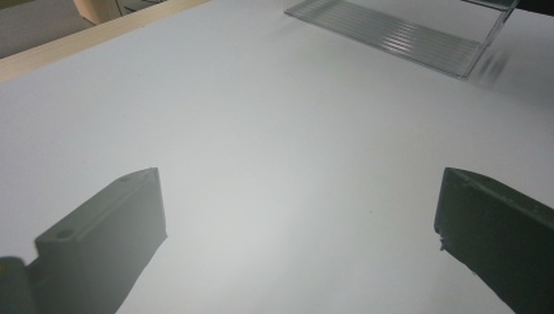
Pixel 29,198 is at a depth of 19.7 cm.
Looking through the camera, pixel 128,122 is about 25.0 cm away.
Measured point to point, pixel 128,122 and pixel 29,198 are 9.0 cm apart.
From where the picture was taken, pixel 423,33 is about 37.3 cm away.
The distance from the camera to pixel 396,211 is 20.0 cm.
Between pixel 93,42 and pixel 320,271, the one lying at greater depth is pixel 93,42.
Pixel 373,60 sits 32.9 cm from the camera.
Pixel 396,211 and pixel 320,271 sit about 7.2 cm from each other.
